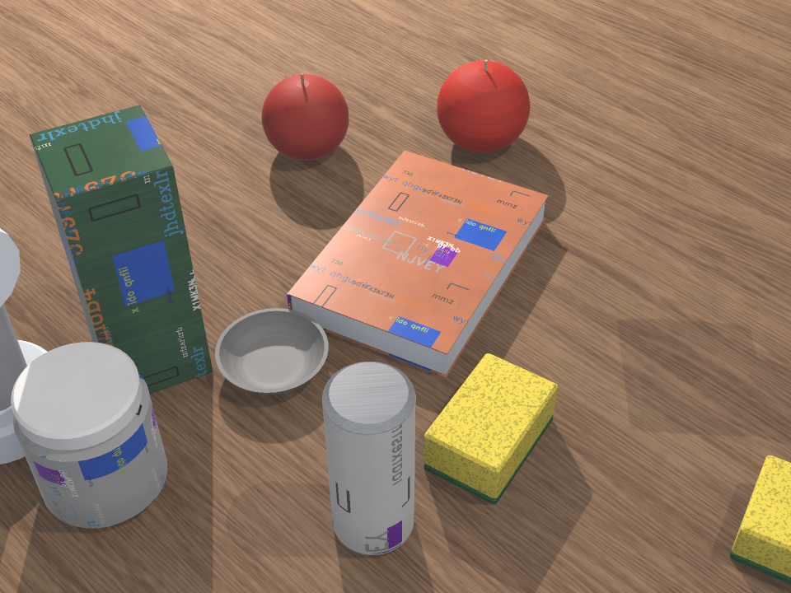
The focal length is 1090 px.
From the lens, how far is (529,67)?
1.075 metres

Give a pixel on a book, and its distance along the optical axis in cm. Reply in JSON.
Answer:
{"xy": [420, 261], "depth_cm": 84.3}

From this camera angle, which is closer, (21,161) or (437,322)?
(437,322)

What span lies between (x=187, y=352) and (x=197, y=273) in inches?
4.57

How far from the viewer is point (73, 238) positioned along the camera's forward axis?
665 millimetres

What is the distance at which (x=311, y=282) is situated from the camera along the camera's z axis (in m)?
0.827

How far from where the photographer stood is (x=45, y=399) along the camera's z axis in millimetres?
657

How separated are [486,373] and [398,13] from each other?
21.11 inches

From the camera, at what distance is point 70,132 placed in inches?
27.01

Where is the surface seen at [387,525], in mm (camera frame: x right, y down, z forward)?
(-5, 140, 666)

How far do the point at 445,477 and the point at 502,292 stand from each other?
0.185 metres

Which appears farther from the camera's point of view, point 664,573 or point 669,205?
point 669,205

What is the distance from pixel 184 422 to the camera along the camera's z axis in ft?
2.521

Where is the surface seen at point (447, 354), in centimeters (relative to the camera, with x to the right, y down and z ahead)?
(3.8, 4.2, 78.4)

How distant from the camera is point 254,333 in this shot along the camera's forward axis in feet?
2.680

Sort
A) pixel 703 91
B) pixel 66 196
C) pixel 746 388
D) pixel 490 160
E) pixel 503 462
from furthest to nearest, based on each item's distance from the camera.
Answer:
1. pixel 703 91
2. pixel 490 160
3. pixel 746 388
4. pixel 503 462
5. pixel 66 196

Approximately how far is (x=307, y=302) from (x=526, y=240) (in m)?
0.192

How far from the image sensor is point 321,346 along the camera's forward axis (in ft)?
2.619

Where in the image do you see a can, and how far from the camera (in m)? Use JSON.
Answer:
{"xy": [371, 455], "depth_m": 0.612}
